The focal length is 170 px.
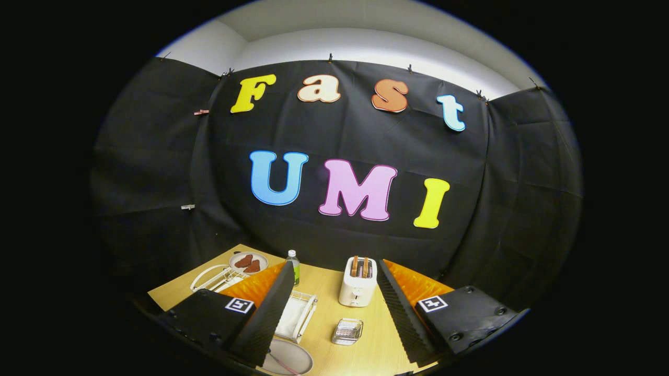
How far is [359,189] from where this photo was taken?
814 millimetres

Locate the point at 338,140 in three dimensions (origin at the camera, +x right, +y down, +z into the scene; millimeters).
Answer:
(-2, -304, 795)

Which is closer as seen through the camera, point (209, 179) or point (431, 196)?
point (431, 196)

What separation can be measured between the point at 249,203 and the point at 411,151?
3.053 ft

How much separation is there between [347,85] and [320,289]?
1.151m

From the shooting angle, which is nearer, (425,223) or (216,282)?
(216,282)

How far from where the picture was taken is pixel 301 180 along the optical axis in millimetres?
830

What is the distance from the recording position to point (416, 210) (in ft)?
2.654

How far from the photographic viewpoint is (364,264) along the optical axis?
2.005 ft

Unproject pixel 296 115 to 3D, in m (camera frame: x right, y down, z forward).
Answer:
(-0.222, -0.482, 0.795)

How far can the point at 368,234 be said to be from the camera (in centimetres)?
84.1

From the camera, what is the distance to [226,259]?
0.703 m

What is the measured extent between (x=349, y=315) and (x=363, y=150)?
2.689 ft

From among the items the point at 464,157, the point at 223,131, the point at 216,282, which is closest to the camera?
the point at 216,282

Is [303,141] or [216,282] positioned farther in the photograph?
[303,141]

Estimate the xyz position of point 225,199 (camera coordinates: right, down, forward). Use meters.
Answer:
(-0.709, 0.036, 0.901)

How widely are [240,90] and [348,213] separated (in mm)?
1166

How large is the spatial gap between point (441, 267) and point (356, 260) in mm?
688

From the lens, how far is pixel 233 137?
84.0 centimetres

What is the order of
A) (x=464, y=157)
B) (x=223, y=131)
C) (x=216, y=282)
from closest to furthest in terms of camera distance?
1. (x=216, y=282)
2. (x=464, y=157)
3. (x=223, y=131)

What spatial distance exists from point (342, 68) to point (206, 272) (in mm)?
1426

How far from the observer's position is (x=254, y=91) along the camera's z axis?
0.800 meters

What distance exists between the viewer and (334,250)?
864 mm
